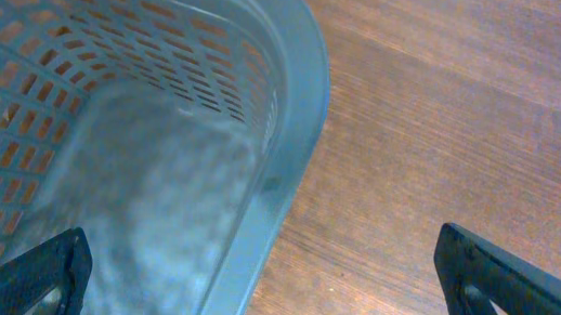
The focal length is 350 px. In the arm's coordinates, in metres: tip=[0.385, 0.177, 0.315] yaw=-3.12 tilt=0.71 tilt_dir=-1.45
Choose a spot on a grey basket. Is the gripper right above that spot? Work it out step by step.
Grey basket: pixel (169, 163)
Spot straight below the gripper: (271, 236)
Offset right in the image: about -0.136 m
Offset up in the image: about 0.062 m
Image right, in the arm's axes = (cos(yaw), sin(yaw)) = (cos(-3.12), sin(-3.12)) = (-1.000, -0.022)
Image up, in the arm's axes = (-sin(yaw), cos(yaw)) = (0.022, -1.000)
Move = offset right * image right + offset up * image up = -0.136 * (-1.000, -0.022) + 0.062 * (0.022, -1.000) = (0.137, -0.059) m
New position = tip + move = (0.385, 0.177) + (0.137, -0.059) = (0.522, 0.118) m
Distance to move = sqrt(0.137^2 + (-0.059)^2) = 0.149 m
Lined up (within 0.02 m)? 0.149 >= 0.02, so no
